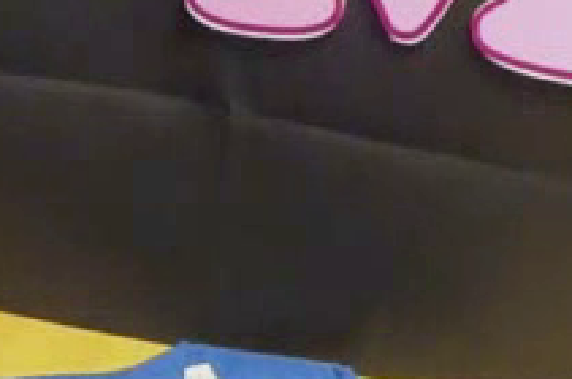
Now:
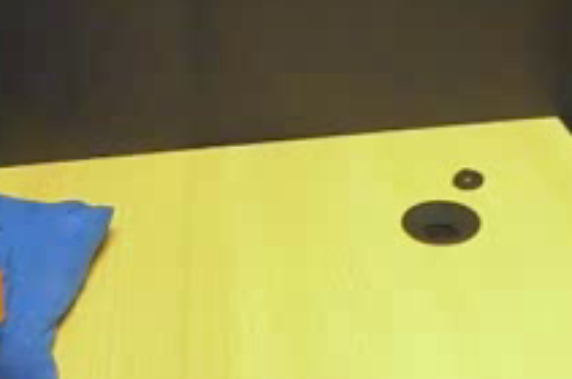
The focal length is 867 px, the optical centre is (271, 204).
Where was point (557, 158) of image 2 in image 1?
out of view
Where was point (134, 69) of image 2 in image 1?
[559, 327]
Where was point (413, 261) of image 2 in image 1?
out of view
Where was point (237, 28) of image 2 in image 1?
out of view
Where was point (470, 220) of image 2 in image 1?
out of view
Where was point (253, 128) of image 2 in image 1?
out of view
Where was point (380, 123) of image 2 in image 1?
out of view
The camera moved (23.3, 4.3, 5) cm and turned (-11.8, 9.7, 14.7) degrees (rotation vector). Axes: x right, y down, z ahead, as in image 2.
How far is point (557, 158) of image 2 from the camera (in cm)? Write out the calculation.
Same point in image 1: out of view, so can't triangulate
Depth ≈ 68.0 cm
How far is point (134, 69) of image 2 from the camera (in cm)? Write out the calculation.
Same point in image 1: (559, 327)
Lens distortion: too large to triangulate
Depth ≈ 67.1 cm
